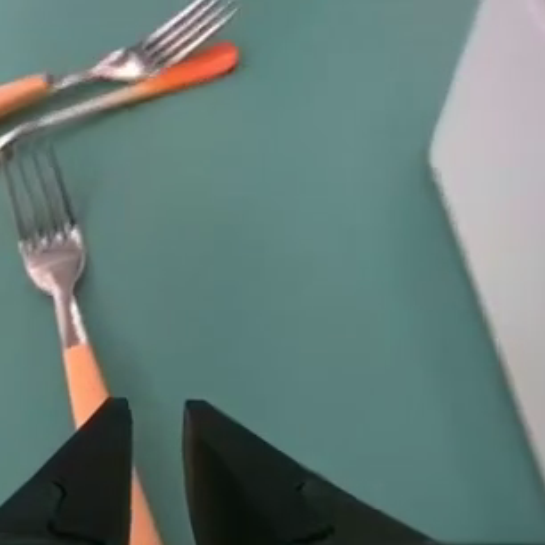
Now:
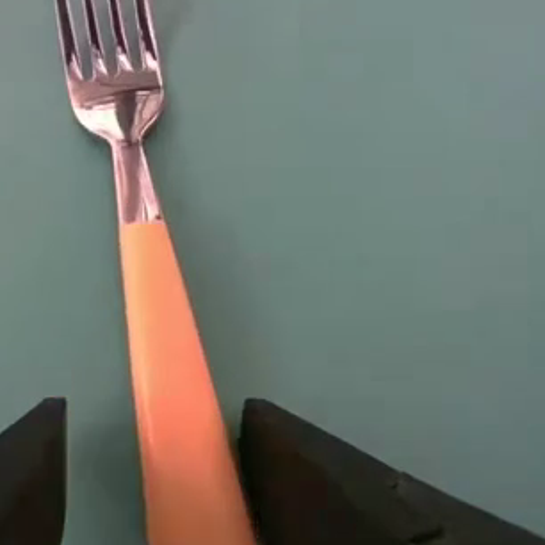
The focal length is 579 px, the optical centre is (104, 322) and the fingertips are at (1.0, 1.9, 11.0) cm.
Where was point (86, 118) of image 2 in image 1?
[36, 277]
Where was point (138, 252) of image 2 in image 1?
[76, 368]
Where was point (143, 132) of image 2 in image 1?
[73, 285]
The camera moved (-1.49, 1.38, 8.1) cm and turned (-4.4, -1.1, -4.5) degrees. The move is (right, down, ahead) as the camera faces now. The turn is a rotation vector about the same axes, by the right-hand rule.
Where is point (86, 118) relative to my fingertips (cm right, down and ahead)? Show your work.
Same point in image 1: (36, 277)
Lens distortion: small
Corrected for the turn = (36, 277) rotated by (4.4, 1.1, 4.5) degrees = (52, 227)
Parallax in y = 227 − 118 = 109 px
Pixels from centre = 227 − 322 = -95 px
Depth = (focal length × move down − pixels from centre × move ahead) / parallax = (579 × 1.38 − (-95) × 8.1) / 109 = (799.02 − (-769.5)) / 109 = 1568.52 / 109 = 14.4 cm
Right of the camera = (x − centre x) × depth / focal length = (86 − 104) × 14.4 / 579 = -0.4 cm
Down from the camera = (y − centre y) × depth / focal length = (118 − 322) × 14.4 / 579 = -5.1 cm
From the fingertips = (right, down, depth) − fingertips = (-0.4, -5.1, 14.4) − (1.0, 1.9, 11.0) = (-1.4, -7.0, 3.4) cm
Between the fingers? no
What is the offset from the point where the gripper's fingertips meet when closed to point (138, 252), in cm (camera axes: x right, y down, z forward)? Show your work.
Same point in image 1: (76, 368)
Lens distortion: small
Corrected for the turn = (76, 368) rotated by (4.4, 1.1, 4.5) degrees = (85, 322)
Parallax in y = 322 − 252 = 70 px
Pixels from centre = 322 − 322 = 0 px
Depth = (focal length × move down − pixels from centre × move ahead) / parallax = (579 × 1.38 − 0 × 8.1) / 70 = (799.02 − 0) / 70 = 799.02 / 70 = 11.4 cm
Right of the camera = (x − centre x) × depth / focal length = (138 − 104) × 11.4 / 579 = 0.7 cm
Down from the camera = (y − centre y) × depth / focal length = (252 − 322) × 11.4 / 579 = -1.4 cm
From the fingertips = (right, down, depth) − fingertips = (0.7, -1.4, 11.4) − (1.0, 1.9, 11.0) = (-0.3, -3.3, 0.4) cm
Between the fingers? no
